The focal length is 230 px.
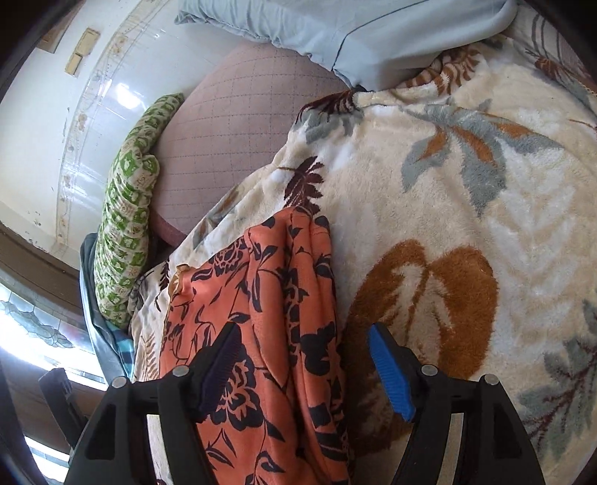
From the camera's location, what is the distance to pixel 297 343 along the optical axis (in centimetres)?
12.2

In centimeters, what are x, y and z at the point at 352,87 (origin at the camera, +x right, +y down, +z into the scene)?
(6.0, -21.2, 21.3)

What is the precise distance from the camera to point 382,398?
0.391 ft

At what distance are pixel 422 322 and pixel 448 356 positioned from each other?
2.7 cm

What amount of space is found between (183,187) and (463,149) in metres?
0.44

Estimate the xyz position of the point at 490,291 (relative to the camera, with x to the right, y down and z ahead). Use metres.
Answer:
(0.107, 0.016, 0.098)

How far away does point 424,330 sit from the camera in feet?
0.38

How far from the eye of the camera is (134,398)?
0.188 feet

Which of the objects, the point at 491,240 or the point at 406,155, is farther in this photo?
the point at 406,155

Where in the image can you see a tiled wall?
(94,127)

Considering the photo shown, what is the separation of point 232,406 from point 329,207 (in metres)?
0.18

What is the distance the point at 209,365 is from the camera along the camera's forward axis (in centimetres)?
7.7

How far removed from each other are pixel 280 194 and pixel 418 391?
0.817ft

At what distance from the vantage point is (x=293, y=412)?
104mm

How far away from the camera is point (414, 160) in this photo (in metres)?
0.16

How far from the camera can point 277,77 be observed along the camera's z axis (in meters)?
0.26

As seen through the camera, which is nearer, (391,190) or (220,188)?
(391,190)

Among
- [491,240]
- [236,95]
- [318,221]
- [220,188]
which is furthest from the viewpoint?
[220,188]
